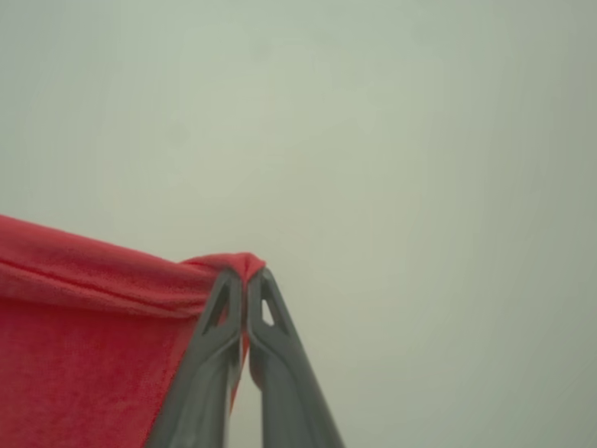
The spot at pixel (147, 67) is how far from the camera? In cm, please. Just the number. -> 53.3
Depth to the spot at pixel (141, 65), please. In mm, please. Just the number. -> 532
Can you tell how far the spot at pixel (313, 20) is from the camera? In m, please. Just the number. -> 0.511
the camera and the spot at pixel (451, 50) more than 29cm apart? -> Yep
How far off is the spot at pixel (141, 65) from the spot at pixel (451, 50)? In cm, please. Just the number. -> 42.1
